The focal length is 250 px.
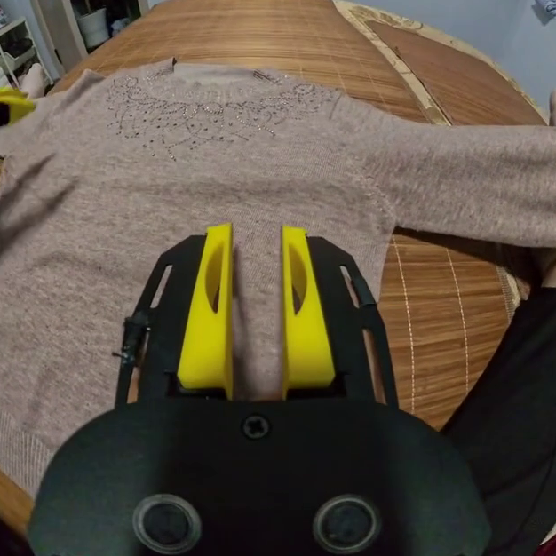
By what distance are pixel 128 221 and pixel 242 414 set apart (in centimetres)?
20.0

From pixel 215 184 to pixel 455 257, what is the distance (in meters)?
0.23

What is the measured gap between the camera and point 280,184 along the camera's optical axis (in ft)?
0.70

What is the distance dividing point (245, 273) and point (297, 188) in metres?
0.09

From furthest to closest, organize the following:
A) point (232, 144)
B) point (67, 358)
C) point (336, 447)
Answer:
point (232, 144) > point (67, 358) > point (336, 447)

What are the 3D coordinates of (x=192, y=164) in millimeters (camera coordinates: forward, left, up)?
(215, 83, 108)

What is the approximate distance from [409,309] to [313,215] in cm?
11.0

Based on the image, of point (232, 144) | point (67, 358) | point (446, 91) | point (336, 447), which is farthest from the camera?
point (446, 91)

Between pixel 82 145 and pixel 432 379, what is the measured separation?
435mm

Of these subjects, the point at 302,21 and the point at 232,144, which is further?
the point at 302,21

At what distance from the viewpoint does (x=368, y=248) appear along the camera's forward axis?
0.20 meters

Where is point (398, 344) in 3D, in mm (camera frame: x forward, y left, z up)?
(175, -90, -51)

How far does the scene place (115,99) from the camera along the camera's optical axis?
25.1 cm

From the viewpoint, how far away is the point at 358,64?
326 millimetres

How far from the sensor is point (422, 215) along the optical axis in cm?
20.6

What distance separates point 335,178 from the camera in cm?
21.8

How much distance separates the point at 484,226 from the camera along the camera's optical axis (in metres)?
0.19

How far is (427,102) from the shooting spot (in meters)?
0.30

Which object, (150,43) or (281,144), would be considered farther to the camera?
(150,43)

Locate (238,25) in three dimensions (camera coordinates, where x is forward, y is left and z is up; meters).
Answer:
(0.382, 0.084, 0.581)

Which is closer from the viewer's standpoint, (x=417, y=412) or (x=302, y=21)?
(x=417, y=412)

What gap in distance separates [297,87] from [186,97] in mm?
151

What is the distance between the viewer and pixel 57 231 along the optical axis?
18.1 centimetres
